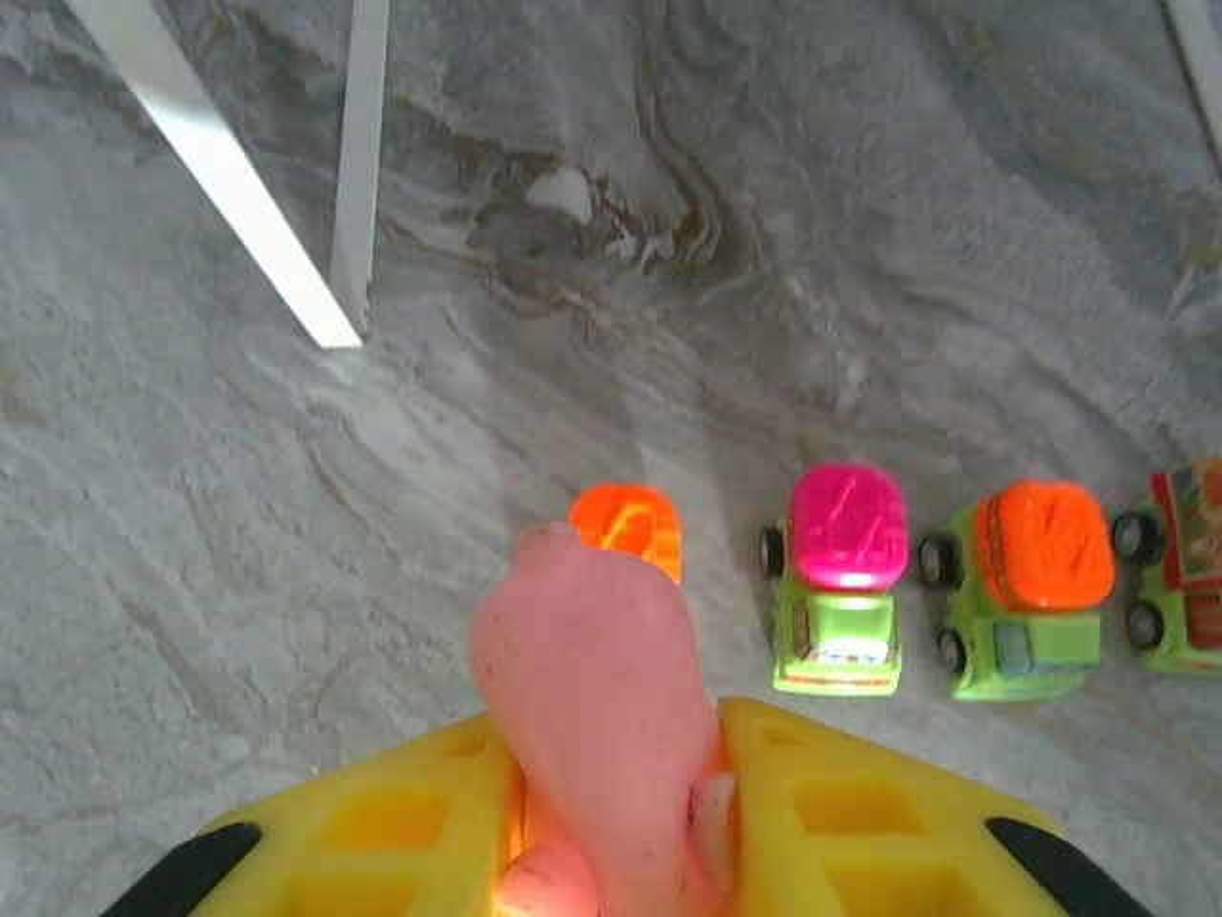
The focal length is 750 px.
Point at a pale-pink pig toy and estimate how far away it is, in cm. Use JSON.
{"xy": [583, 658], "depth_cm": 7.5}
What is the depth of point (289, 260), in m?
0.171
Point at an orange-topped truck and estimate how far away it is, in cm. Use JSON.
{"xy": [1024, 564], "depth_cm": 16.4}
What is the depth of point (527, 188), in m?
0.233
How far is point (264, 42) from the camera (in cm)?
24.9
